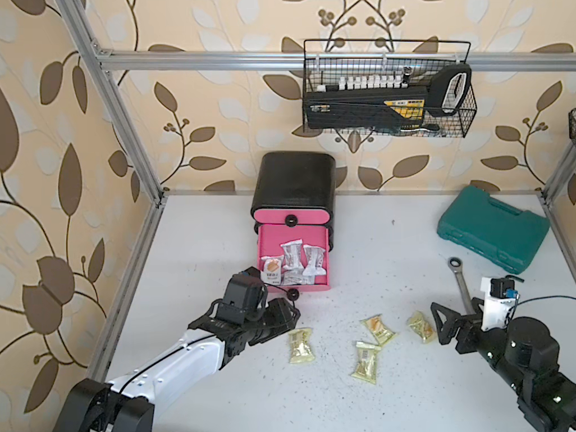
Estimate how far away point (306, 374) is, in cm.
89.2
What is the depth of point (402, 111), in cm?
84.8
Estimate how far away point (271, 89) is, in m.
1.007
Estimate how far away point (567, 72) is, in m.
0.973
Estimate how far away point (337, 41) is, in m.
0.921
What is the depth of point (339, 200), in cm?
123.2
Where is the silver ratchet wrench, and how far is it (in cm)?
(455, 263), 106.6 cm
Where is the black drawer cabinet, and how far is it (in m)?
(300, 187), 1.013 m
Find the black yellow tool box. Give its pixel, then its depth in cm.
(385, 107), 84.1 cm
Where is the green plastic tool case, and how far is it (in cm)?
(510, 235), 109.2 cm
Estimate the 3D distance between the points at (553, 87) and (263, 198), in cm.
74.9
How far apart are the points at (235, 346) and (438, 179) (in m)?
0.821
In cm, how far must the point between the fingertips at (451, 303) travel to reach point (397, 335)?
18.0
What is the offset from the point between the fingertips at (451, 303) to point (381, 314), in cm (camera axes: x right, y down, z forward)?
-11.5, 5.4, 16.8
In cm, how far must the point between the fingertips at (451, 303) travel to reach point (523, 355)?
21.2
